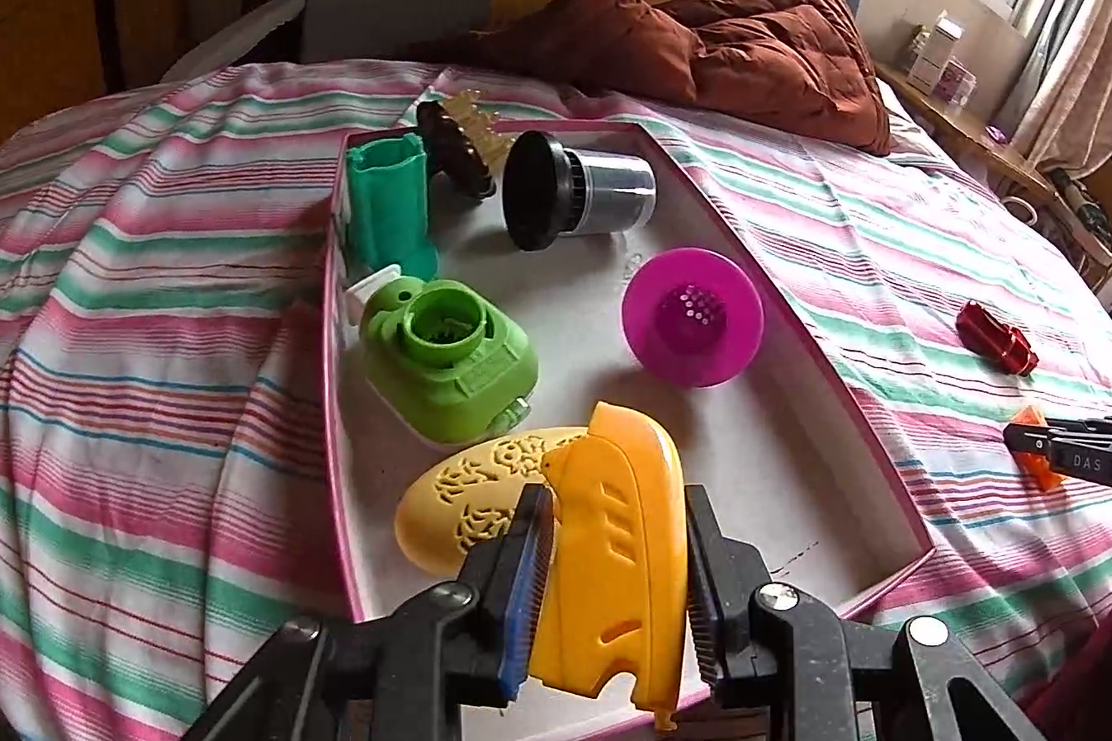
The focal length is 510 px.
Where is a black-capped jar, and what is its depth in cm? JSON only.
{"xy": [574, 190], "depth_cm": 22.1}
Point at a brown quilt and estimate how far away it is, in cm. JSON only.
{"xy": [740, 45], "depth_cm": 44.2}
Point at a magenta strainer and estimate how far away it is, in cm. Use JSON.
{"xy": [692, 318], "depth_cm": 20.4}
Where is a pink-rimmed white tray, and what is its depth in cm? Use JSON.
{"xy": [830, 384], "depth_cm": 20.1}
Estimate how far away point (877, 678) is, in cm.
6.1
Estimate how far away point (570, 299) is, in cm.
23.2
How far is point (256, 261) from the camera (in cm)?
21.1
